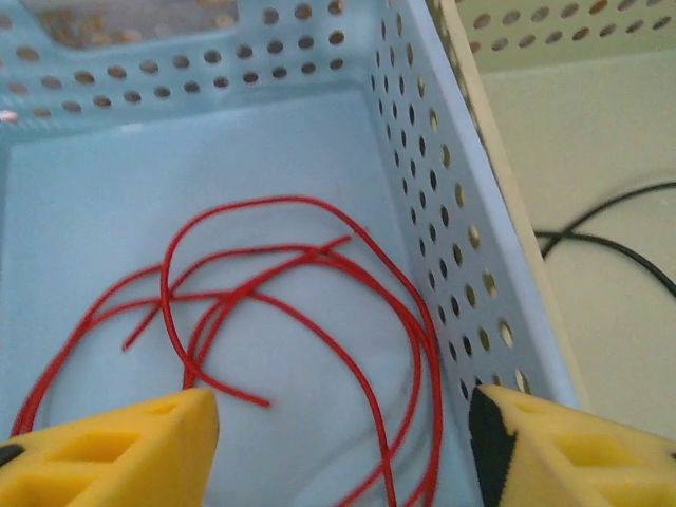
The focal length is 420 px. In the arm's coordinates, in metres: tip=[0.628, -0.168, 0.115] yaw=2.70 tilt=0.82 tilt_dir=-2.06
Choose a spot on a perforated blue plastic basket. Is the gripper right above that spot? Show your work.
Perforated blue plastic basket: pixel (444, 211)
Spot straight below the gripper: (330, 411)
Error right in the picture ≈ 0.040 m
Error up in the picture ≈ 0.067 m
Picture right, in the arm's axes = (cos(yaw), sin(yaw)) = (cos(2.70), sin(2.70)) = (-0.904, 0.427)
Picture up, in the arm's axes = (-sin(yaw), cos(yaw)) = (-0.427, -0.904)
Move = error right * picture right + error up * picture up = 0.040 * (-0.904, 0.427) + 0.067 * (-0.427, -0.904) = (-0.065, -0.043) m
New position = tip + move = (0.628, -0.168) + (-0.065, -0.043) = (0.563, -0.211) m
Length of the move = sqrt((-0.065)^2 + (-0.043)^2) = 0.078 m
Lined up (within 0.02 m)? 0.078 >= 0.02, so no
